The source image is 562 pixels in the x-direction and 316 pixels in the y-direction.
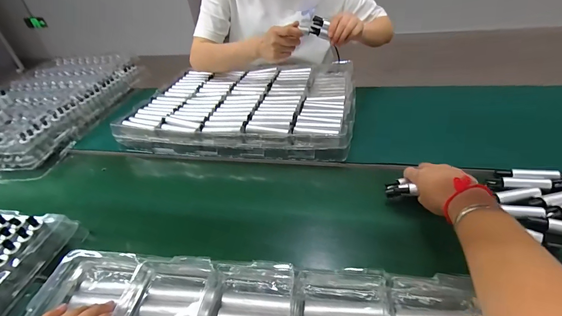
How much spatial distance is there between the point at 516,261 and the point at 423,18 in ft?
5.49

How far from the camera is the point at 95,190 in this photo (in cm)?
65.4

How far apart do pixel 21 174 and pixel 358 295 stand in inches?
29.47

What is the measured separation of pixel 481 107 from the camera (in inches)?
47.62

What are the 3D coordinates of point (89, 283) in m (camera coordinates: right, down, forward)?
(-0.250, 0.164, 0.386)

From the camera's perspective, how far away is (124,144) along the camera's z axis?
646mm

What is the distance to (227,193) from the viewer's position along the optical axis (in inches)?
25.89

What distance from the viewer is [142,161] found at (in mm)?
684

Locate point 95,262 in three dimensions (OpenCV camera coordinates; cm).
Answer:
(-24.7, 14.0, 39.5)

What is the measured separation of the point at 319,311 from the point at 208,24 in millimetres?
756

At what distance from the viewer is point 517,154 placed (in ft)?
3.80

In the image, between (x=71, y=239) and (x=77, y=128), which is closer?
(x=71, y=239)

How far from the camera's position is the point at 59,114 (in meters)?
0.69

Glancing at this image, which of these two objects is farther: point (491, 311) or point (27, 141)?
point (27, 141)

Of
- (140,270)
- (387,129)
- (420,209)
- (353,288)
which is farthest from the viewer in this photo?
(387,129)

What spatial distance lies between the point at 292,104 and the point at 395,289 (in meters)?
0.43

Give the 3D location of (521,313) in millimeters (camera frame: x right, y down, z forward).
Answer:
(177, 114, 218)

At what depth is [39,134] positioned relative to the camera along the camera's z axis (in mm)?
651

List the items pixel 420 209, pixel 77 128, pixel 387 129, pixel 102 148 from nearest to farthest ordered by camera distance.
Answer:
pixel 420 209 → pixel 77 128 → pixel 102 148 → pixel 387 129

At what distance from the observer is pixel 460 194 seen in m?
0.34

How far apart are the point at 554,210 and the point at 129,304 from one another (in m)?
0.58

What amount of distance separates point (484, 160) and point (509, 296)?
4.031 ft

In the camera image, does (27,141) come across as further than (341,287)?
Yes
